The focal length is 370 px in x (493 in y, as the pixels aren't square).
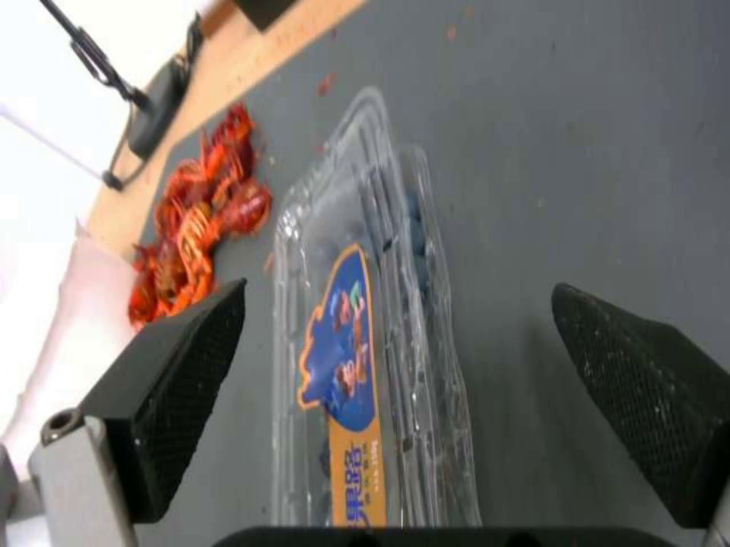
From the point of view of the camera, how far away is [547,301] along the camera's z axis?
16.7 centimetres

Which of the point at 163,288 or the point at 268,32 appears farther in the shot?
the point at 268,32

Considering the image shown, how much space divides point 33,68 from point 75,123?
13.4cm

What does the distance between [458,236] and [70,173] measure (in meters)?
1.269

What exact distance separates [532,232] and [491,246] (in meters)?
0.020

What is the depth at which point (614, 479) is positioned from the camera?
0.135 m

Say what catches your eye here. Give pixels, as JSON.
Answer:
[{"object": "clear takeout container", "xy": [358, 343]}]

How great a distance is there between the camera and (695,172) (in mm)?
148

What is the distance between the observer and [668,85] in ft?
0.541

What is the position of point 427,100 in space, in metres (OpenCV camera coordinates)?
(0.043, -0.093, 0.255)

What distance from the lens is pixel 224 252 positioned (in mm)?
358

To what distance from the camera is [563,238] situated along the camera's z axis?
6.74 inches

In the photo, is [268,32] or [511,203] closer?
[511,203]

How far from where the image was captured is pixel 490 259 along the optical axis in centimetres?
19.0

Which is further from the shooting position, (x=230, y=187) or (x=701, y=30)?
(x=230, y=187)

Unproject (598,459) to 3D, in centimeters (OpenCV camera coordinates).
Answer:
(8.8, 5.1, 13.9)

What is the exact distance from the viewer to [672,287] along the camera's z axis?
0.141m

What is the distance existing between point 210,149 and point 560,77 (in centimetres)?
34.2
